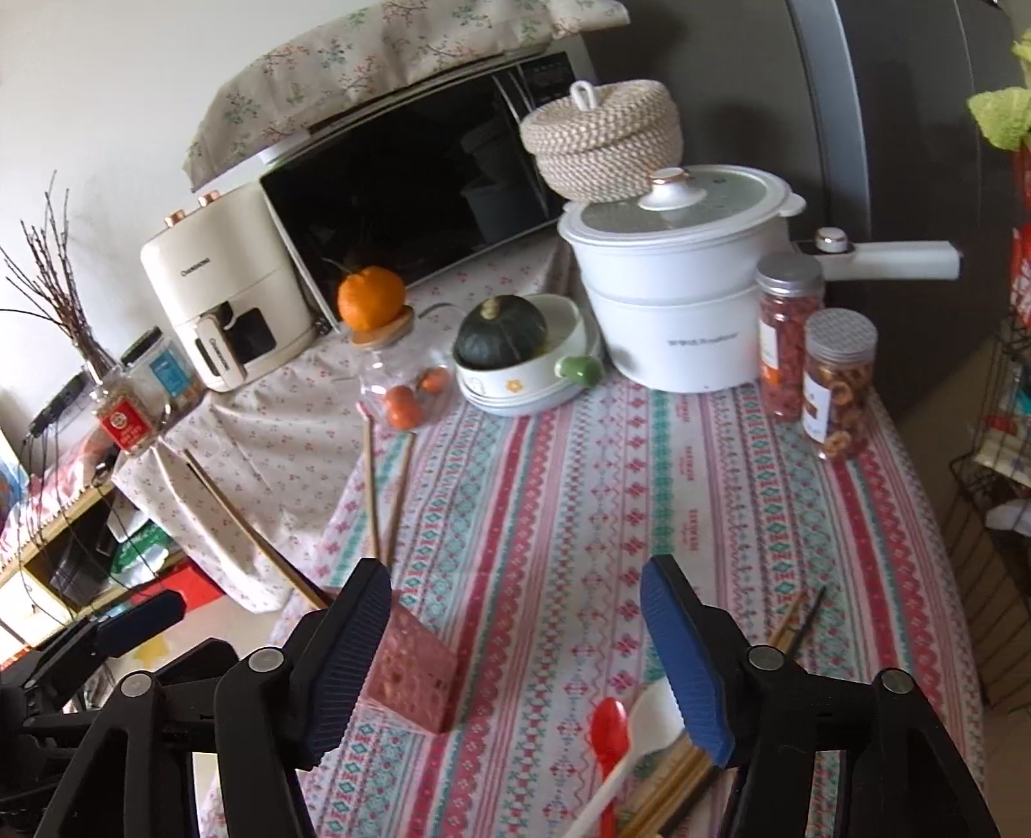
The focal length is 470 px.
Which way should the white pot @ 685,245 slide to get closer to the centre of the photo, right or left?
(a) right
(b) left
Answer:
b
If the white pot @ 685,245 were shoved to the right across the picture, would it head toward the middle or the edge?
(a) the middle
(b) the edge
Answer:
b
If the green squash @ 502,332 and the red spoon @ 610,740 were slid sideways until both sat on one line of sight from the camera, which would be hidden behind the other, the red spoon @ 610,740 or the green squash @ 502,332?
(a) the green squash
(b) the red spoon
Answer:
a
